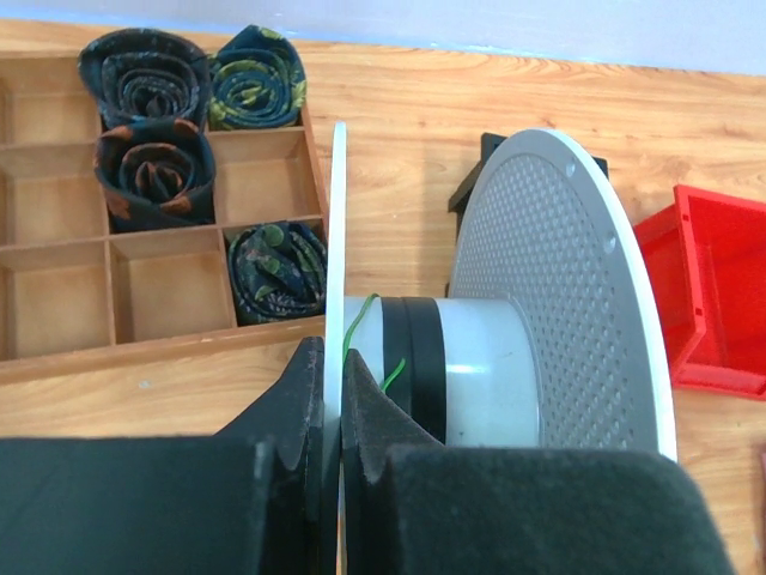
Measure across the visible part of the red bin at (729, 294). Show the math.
Real size ≈ 20.0 cm
Edge pixels: (702, 190), (754, 399)
Size in pixels = √((754 − 702)² + (399 − 190)²) = 215 px
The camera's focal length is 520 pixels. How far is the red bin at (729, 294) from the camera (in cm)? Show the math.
Distance from the camera = focal length × real size ÷ size in pixels = 520 × 20.0 ÷ 215 = 48.4 cm
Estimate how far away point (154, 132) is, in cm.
39.8
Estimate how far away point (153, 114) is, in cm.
44.3
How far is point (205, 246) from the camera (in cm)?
42.9
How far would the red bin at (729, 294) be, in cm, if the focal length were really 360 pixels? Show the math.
Distance from the camera = focal length × real size ÷ size in pixels = 360 × 20.0 ÷ 215 = 33.5 cm
